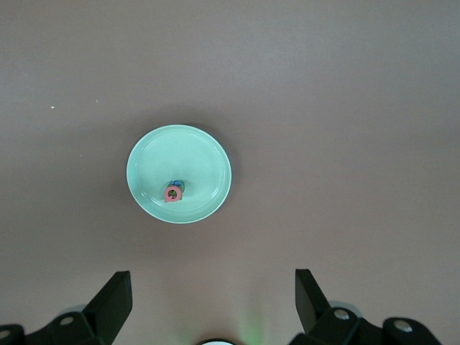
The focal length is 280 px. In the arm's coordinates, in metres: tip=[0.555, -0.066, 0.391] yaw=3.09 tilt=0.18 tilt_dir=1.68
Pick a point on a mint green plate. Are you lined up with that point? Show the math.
Mint green plate: at (173, 152)
Where the gripper would land: (217, 147)
Gap right in the image: about -0.085 m
Gap up in the image: about -0.010 m
Image right, in the arm's axes = (cos(yaw), sin(yaw)) = (cos(3.09), sin(3.09)) = (-0.999, 0.052)
Image up, in the arm's axes = (-sin(yaw), cos(yaw)) = (-0.052, -0.999)
Move = gap right * image right + gap up * image up = -0.085 * (-0.999, 0.052) + (-0.010) * (-0.052, -0.999) = (0.085, 0.006) m
New position = tip + move = (0.555, -0.066) + (0.085, 0.006) = (0.640, -0.060) m
Length of the move = sqrt(0.085^2 + 0.006^2) = 0.085 m
Lined up (within 0.02 m)? 0.085 >= 0.02, so no
